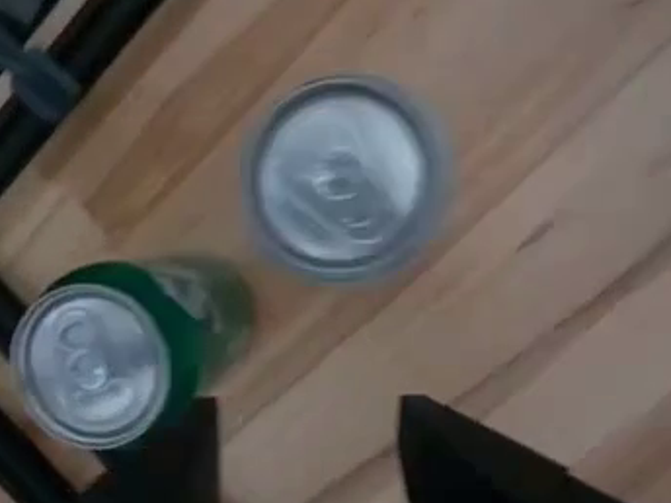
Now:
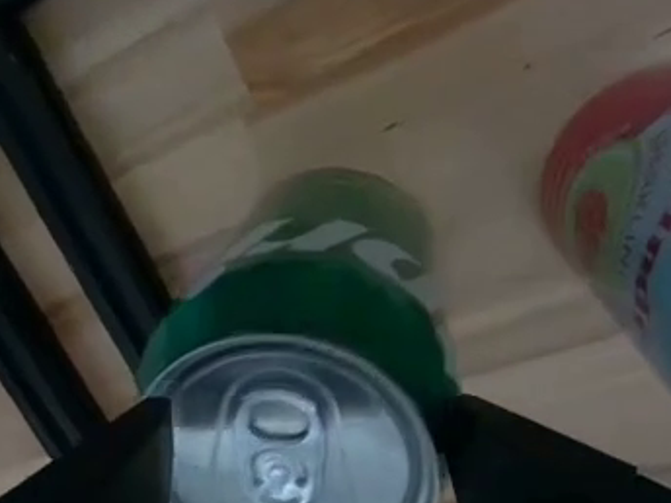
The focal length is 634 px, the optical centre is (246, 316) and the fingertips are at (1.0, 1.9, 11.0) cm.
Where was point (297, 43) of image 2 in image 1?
[124, 196]
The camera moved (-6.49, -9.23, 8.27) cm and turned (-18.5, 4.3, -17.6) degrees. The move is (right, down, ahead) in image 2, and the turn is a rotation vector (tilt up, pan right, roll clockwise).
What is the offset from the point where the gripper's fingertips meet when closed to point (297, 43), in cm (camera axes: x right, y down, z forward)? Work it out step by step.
In image 1: (124, 196)
Lens distortion: small
Corrected for the turn = (124, 196) rotated by (18.5, -4.3, 17.6) degrees = (137, -86)
Disparity in x = 137 - 297 = -160 px
Pixels from centre = 137 - 246 = -109 px
Depth = (focal length * move right - pixels from centre * move ahead) / disparity = (634 * (-6.49) - (-109) * 8.27) / (-160) = (-4114.66 - (-901.43)) / (-160) = -3213.23 / (-160) = 20.1 cm
Right of the camera = (x - centre x) * depth / focal length = (297 - 246) * 20.1 / 634 = 1.6 cm
Down from the camera = (y - centre y) * depth / focal length = (43 - 316) * 20.1 / 634 = -8.7 cm
From the fingertips = (right, down, depth) - fingertips = (1.6, -8.7, 20.1) - (1.0, 1.9, 11.0) = (0.6, -10.6, 9.1) cm
Between the fingers? no
